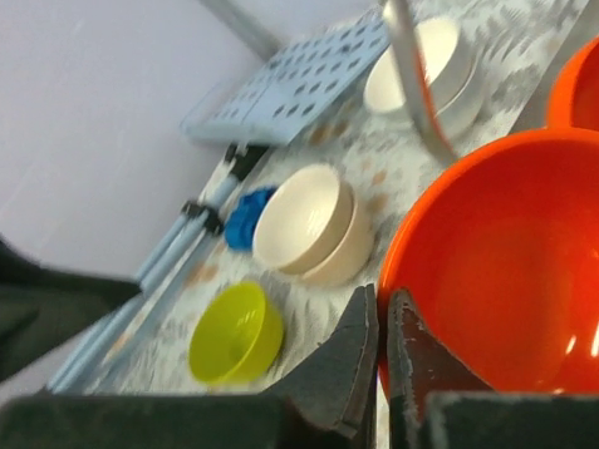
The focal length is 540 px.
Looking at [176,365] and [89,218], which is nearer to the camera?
[176,365]

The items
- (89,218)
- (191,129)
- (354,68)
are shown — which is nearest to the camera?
(354,68)

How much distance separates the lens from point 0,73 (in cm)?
81.5

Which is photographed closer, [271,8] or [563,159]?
[563,159]

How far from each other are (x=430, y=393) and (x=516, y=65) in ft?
1.835

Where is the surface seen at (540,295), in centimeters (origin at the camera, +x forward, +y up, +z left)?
(18.8, -2.6, -8.8)

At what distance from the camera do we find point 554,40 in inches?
20.91

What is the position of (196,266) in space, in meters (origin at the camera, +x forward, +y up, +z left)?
(0.805, -0.060, 0.142)

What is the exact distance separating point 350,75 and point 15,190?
1.661 ft

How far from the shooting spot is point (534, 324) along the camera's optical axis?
18.8cm

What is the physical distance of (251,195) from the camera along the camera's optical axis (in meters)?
0.743

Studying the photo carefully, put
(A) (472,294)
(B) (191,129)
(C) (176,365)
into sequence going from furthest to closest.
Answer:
(B) (191,129)
(C) (176,365)
(A) (472,294)

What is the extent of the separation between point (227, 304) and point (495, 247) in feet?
1.524

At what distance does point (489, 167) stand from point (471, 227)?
30 mm

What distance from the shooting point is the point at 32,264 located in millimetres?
440

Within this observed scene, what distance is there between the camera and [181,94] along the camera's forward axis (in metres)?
0.968

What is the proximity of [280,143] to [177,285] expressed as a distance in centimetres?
27.7

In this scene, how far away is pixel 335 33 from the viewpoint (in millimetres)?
856

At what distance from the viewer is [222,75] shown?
1013 millimetres

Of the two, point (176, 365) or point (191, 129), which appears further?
point (191, 129)

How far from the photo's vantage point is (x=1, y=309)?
33.6cm

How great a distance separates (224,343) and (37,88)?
1.605ft

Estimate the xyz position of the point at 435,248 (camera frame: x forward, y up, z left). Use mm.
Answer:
(172, -8, -44)
